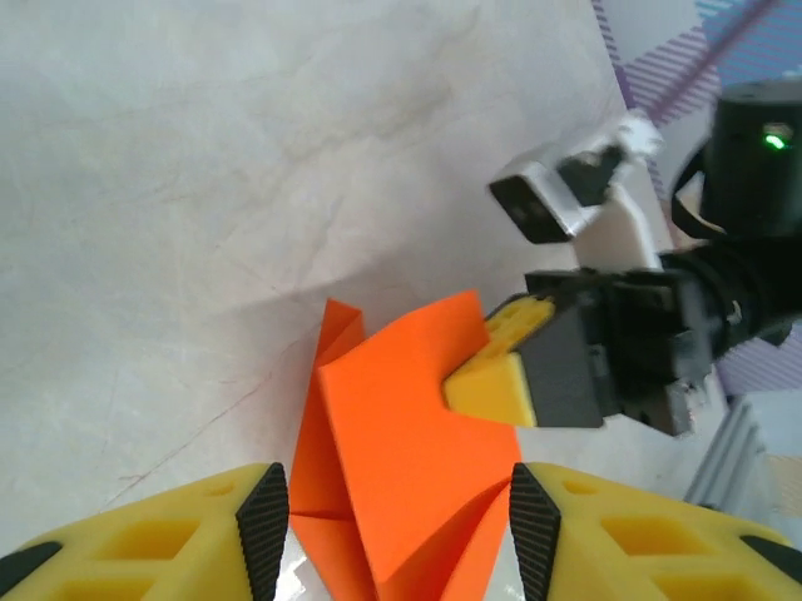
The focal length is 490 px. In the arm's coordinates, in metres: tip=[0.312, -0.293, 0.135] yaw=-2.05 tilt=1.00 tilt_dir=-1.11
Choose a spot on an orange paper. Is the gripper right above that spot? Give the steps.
Orange paper: at (399, 482)
Going straight down, the gripper lands at: (175, 471)
Gap right in the picture ≈ 0.080 m
Gap up in the picture ≈ -0.006 m
Picture right, in the arm's axes = (cos(yaw), sin(yaw)) = (cos(-2.05), sin(-2.05)) = (-0.461, -0.887)
Picture up, in the arm's axes = (-sin(yaw), cos(yaw)) = (0.887, -0.461)
Move = gap right × picture right + gap up × picture up = 0.080 × (-0.461, -0.887) + (-0.006) × (0.887, -0.461) = (-0.042, -0.068) m
New position = tip + move = (0.312, -0.293) + (-0.042, -0.068) = (0.270, -0.361) m
Length of the move = √((-0.042)² + (-0.068)²) = 0.080 m
Lined up (within 0.02 m)? 0.080 ≥ 0.02, so no
